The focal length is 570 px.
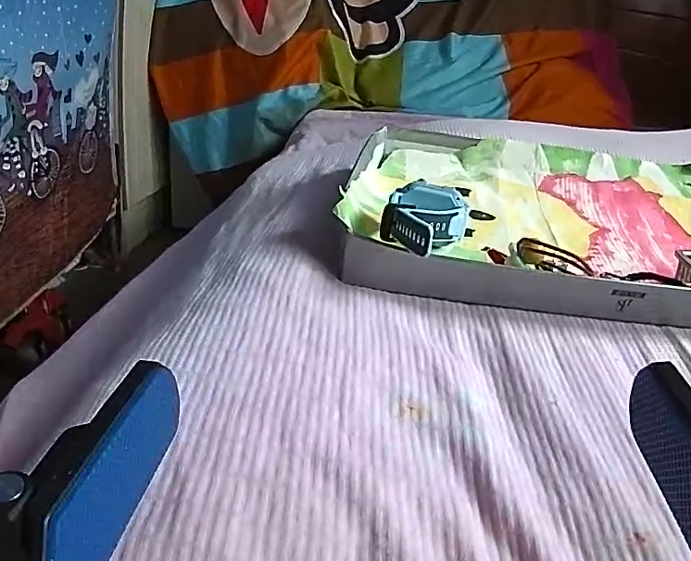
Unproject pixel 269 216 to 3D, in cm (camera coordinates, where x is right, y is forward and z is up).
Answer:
(-6.2, 45.4, 5.1)

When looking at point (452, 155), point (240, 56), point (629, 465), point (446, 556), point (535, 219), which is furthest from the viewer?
point (240, 56)

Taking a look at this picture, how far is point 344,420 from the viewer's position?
9.48 inches

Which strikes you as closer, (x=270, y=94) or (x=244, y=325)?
(x=244, y=325)

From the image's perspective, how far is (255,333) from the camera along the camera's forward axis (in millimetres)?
280

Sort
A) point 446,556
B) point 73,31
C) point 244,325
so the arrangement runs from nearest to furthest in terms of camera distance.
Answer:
1. point 446,556
2. point 244,325
3. point 73,31

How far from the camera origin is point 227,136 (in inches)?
54.61

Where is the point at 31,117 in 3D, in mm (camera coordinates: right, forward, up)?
(-533, 823, 254)

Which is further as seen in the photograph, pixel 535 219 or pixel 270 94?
pixel 270 94

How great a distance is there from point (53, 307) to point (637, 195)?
1.05 m

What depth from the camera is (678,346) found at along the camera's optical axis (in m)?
0.31

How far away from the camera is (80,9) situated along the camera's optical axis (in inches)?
35.33

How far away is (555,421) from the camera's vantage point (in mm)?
255

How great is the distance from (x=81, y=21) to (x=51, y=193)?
327 millimetres

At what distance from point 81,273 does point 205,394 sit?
1247 mm

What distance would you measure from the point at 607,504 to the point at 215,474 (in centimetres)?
15.7

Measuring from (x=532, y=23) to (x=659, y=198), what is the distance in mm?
1108

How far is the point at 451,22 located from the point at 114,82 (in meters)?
0.89

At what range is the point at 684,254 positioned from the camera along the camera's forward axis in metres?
0.36

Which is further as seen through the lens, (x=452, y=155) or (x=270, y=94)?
(x=270, y=94)

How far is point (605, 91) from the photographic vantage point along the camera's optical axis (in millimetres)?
1354

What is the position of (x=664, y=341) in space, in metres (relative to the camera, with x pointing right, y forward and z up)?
(0.202, 0.322, -0.044)

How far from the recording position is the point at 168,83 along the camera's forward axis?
1362 mm
